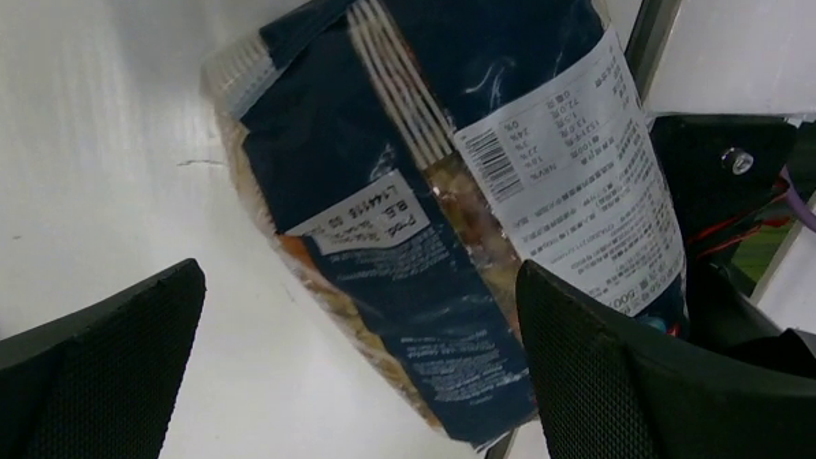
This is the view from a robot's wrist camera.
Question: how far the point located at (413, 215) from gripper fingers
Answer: 0.9in

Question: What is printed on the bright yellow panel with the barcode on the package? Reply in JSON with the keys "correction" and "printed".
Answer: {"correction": "The panel with the barcode is white, not yellow.", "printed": "a barcode and dark text"}

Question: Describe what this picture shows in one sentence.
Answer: A dark blue plastic package with white printed panels lies on a pale surface, with two black gripper fingers in the foreground and some wires and dark hardware at the right.

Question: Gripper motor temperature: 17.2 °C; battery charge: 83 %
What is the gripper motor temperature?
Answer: The gripper motor temperature is 17.2 °C.

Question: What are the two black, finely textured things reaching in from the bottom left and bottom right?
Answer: They are the fingers of the gripper.

